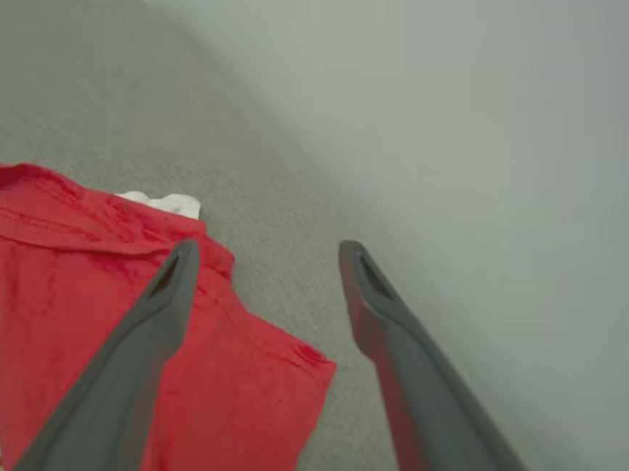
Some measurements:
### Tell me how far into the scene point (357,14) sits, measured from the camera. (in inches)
15.2 in

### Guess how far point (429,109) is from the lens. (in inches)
15.1 in

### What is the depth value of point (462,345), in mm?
491 mm

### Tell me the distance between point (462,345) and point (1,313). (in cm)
49.6 cm

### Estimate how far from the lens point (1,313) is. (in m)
0.171 m

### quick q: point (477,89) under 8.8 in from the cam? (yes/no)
no

